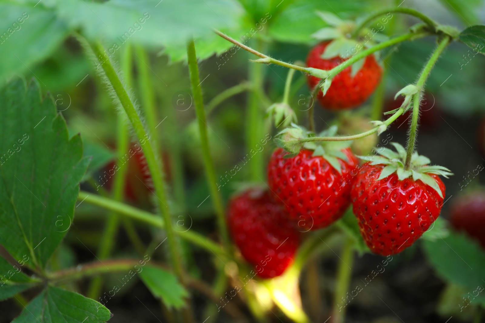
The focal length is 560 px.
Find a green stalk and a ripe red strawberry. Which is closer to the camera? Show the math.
Green stalk: at (116, 184), depth ≈ 23.0 cm
Ripe red strawberry: at (396, 200), depth ≈ 15.5 cm
Comparison: 15.5 < 23.0
Closer: ripe red strawberry
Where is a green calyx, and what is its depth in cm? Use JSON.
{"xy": [414, 167], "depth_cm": 16.0}
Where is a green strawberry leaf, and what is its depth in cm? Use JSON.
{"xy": [164, 286], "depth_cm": 18.8}
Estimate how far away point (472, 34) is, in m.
0.161
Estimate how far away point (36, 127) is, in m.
0.167
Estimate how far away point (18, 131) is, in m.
0.167
